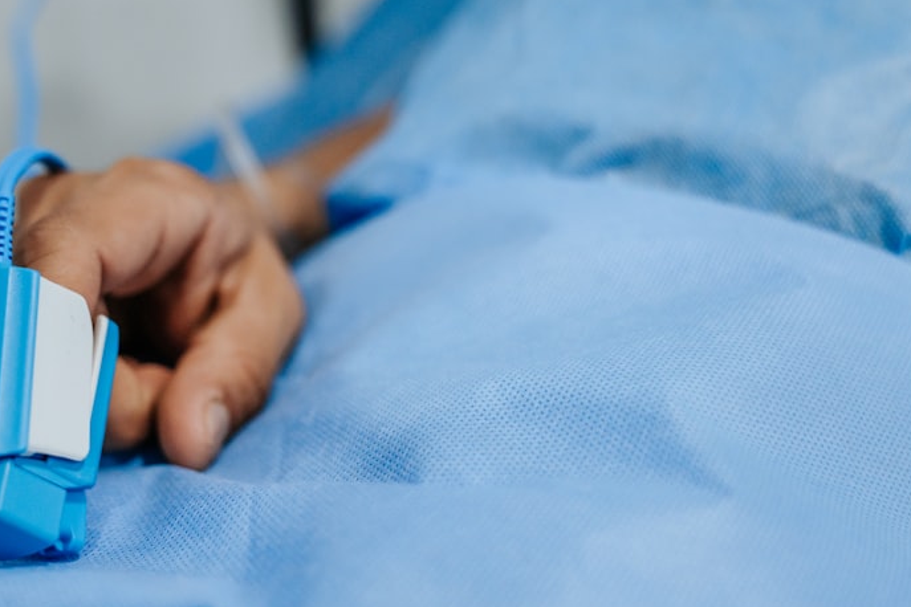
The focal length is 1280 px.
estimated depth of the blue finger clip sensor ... 0.229 metres
